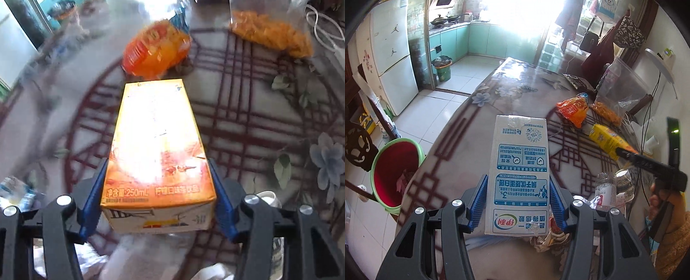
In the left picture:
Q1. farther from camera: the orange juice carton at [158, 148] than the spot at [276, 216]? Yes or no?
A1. yes

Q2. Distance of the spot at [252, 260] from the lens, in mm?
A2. The camera is 52 mm from the spot at [252, 260].

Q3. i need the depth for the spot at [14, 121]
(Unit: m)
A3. Close to 0.279 m.

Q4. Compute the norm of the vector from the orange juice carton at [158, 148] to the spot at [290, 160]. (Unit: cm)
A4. Somewhere around 18.5 cm.

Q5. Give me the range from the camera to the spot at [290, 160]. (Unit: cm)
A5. Estimated at 21.2 cm.

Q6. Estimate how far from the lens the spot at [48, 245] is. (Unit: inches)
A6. Approximately 2.0 in.

